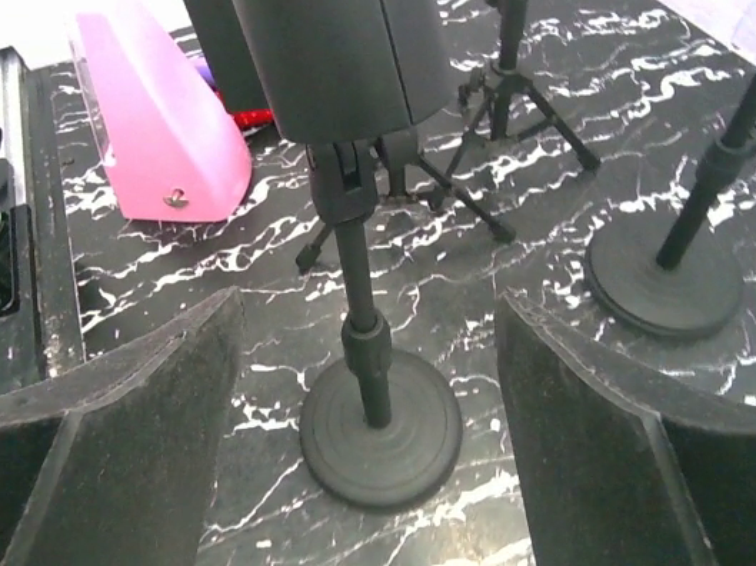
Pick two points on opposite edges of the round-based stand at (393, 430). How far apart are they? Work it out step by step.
Physical size ≈ 10.6 cm
Edges: (301, 447), (460, 419)
Size in pixels = √((460 - 301)² + (447 - 419)²) = 161 px
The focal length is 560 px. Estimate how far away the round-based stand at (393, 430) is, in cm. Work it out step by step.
Distance = focal length × physical size / size in pixels = 560 × 10.6 / 161 = 36.9 cm
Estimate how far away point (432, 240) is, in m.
0.477
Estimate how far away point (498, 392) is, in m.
0.393
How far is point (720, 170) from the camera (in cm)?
33.0
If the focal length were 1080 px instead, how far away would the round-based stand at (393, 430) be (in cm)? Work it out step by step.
Distance = focal length × physical size / size in pixels = 1080 × 10.6 / 161 = 71.1 cm
